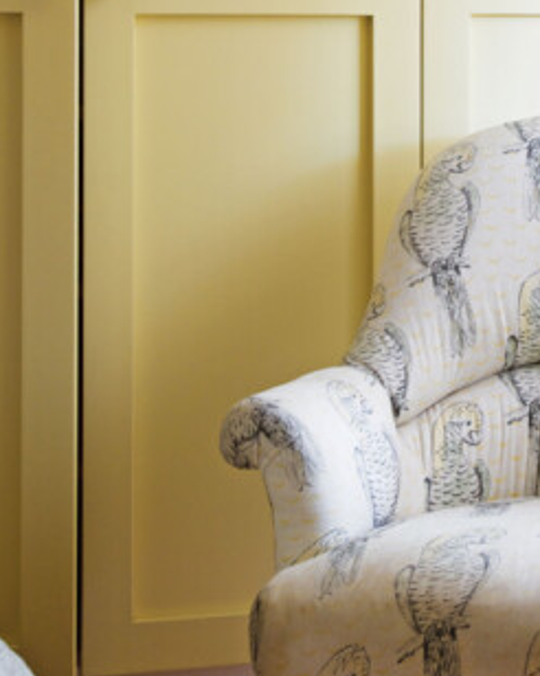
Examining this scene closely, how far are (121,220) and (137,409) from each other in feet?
0.87

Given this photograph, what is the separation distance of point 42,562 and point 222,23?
0.78 metres

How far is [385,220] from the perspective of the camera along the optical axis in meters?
2.21

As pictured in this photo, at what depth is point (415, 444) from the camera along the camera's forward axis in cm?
190

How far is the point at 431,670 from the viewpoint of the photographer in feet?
4.90

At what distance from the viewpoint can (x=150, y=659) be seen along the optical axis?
221 centimetres

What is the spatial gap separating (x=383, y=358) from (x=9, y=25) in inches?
27.8

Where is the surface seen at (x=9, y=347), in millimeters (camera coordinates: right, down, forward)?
(-352, 12, 2158)

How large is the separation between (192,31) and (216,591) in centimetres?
79

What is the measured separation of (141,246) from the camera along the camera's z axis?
2.18 meters

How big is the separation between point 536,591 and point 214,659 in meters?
0.85

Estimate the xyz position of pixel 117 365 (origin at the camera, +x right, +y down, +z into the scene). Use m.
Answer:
(-0.21, 0.04, 2.18)

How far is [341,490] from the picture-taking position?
5.47 feet

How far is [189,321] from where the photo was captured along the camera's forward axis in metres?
2.19

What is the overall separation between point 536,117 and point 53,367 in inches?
29.1

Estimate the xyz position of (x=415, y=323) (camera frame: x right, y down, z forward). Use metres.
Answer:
(0.18, -0.02, 1.91)

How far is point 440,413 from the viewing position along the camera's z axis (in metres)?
1.92

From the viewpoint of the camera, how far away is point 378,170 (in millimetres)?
2200
